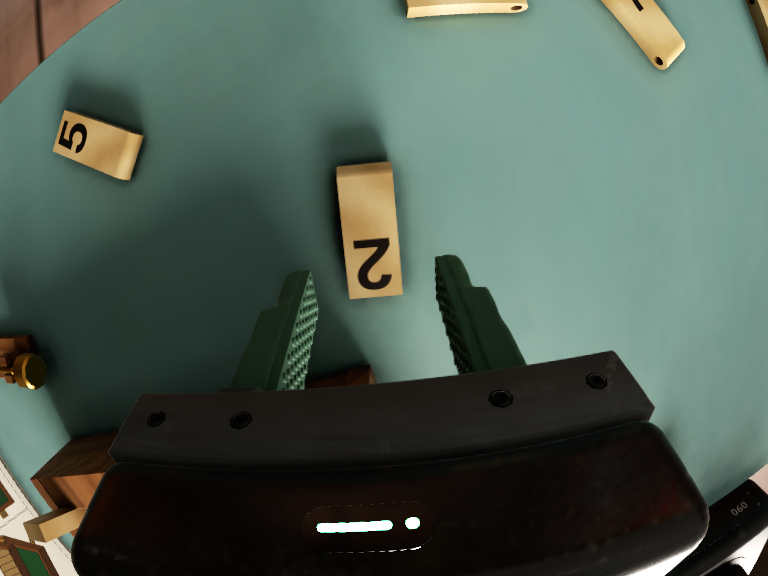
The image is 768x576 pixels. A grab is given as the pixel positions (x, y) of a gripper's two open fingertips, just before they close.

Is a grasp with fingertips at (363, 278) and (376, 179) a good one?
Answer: No

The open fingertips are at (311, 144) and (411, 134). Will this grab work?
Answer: No

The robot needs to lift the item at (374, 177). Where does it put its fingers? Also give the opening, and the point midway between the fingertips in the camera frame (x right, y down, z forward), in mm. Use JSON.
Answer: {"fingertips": [[323, 233], [417, 225]], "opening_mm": 52, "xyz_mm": [-8, -32, 212]}

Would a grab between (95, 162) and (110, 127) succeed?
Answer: No

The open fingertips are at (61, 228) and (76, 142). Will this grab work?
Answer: No

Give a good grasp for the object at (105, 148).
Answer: [[90, 181], [113, 106]]

